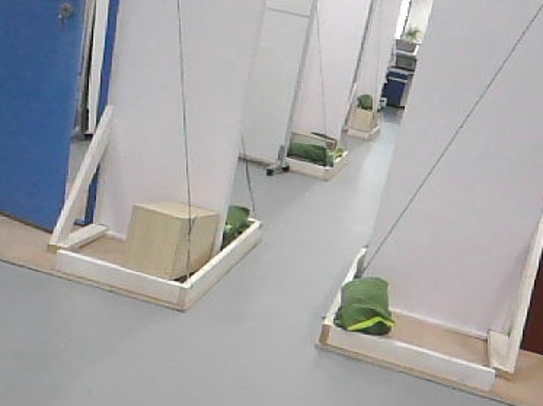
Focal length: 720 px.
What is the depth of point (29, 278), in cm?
269.3
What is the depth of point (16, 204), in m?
3.216
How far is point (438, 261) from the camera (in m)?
3.004
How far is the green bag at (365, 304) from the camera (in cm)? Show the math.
True span ≈ 17.3 cm
Opposite edges: (341, 301), (388, 307)
Apparent span = √((388 - 341)² + (307 - 301)²) = 47 px
Depth = focal length · true span / apparent span = 720 · 17.3 / 47 = 265.0 cm
